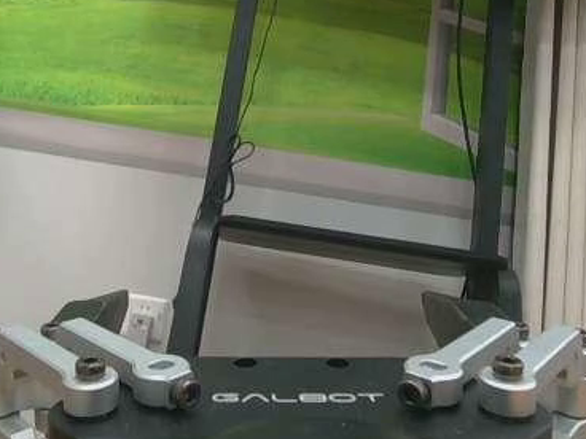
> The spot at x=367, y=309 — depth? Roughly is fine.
Approximately 1.27 metres
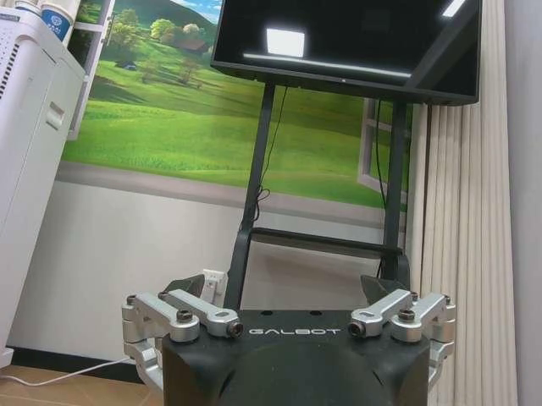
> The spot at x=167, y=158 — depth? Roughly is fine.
Approximately 1.31 metres
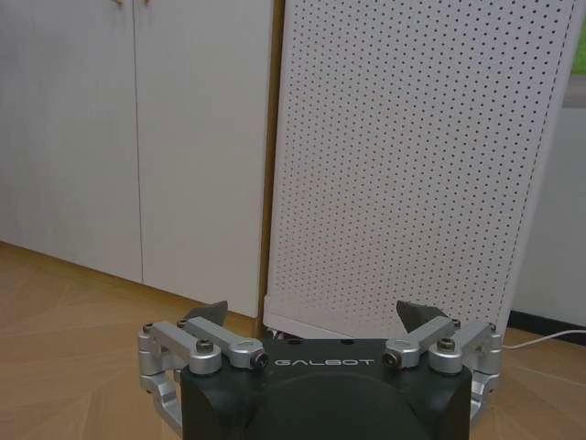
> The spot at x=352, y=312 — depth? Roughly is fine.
Approximately 0.82 metres
